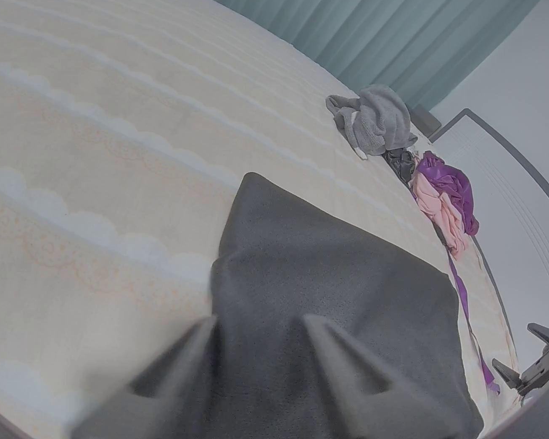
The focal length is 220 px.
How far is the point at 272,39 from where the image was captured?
0.714 meters

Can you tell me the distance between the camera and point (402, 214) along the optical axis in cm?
34.7

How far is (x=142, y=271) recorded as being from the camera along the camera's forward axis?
0.090m

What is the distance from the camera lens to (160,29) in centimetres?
23.9

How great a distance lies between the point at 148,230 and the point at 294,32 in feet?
5.093

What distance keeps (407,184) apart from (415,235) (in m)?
0.214

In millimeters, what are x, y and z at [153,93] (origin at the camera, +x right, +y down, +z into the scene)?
(-105, -110, 156)

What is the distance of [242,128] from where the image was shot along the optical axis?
0.658 feet

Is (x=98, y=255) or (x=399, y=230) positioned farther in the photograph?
(x=399, y=230)

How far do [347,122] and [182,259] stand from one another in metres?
0.376

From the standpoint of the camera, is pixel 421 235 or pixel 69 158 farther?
pixel 421 235

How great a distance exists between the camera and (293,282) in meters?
0.121

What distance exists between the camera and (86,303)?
69 mm

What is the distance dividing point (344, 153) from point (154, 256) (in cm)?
31.2

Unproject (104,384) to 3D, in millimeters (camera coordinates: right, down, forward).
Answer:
(-64, 65, 57)

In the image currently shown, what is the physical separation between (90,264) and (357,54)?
1664 mm

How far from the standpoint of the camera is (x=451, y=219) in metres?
0.440

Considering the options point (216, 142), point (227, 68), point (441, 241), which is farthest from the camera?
point (441, 241)

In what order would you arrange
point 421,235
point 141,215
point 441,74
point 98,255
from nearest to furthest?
point 98,255
point 141,215
point 421,235
point 441,74

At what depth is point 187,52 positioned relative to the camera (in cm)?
23.5

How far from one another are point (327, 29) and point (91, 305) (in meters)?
1.619

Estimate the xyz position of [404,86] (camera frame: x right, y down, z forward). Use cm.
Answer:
(95.5, -94.6, 129.0)

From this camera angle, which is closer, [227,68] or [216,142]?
[216,142]
